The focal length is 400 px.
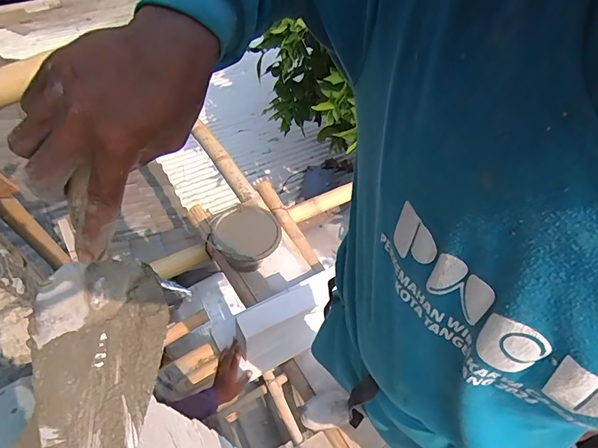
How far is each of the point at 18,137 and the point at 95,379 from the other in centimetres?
17.3

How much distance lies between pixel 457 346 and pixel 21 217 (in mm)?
1510

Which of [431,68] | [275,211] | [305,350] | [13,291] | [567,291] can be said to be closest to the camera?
[567,291]

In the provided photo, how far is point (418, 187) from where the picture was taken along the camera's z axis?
0.821ft

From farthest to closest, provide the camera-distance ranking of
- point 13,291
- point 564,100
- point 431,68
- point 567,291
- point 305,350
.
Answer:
point 305,350
point 13,291
point 431,68
point 567,291
point 564,100

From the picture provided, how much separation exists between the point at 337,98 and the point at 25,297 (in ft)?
5.942

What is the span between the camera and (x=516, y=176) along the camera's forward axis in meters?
0.187

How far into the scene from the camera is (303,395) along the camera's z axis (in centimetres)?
128.3

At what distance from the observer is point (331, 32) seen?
0.343 m

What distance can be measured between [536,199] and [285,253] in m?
1.359

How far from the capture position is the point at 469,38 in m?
0.204

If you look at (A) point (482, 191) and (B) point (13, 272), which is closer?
(A) point (482, 191)

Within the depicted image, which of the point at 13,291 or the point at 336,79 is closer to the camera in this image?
the point at 13,291

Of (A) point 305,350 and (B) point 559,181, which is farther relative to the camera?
(A) point 305,350

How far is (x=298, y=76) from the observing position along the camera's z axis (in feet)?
8.867

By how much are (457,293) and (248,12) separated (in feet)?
0.790

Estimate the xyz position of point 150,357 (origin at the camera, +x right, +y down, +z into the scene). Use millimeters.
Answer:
(-111, 100, 300)

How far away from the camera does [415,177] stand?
0.252m

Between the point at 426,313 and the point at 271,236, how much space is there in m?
1.139

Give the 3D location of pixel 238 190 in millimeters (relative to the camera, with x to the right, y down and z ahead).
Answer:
(-267, -149, 1771)

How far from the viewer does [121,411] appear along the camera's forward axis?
0.949 ft

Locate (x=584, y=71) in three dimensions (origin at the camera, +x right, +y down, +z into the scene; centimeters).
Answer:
(11.4, -6.1, 16.1)

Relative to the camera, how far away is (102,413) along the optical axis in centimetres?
28.7
